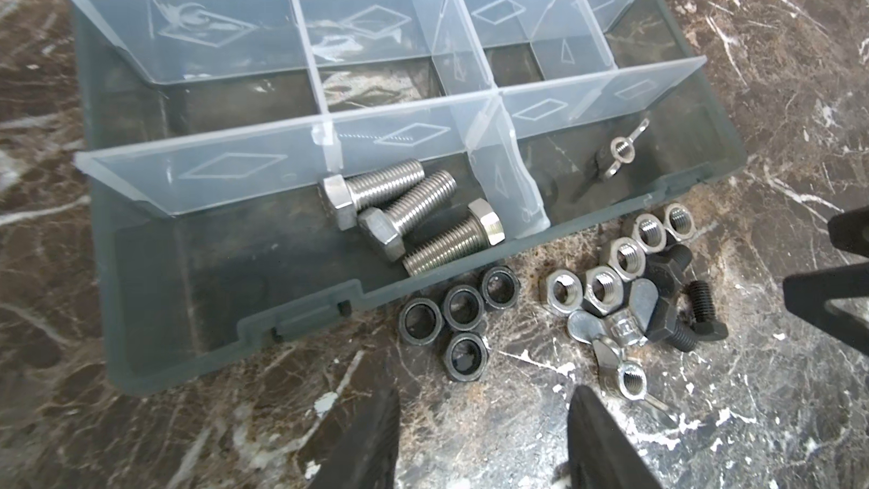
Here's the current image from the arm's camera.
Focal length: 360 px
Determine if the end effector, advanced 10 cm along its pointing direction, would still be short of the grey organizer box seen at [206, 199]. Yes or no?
no
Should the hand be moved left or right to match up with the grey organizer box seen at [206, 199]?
left
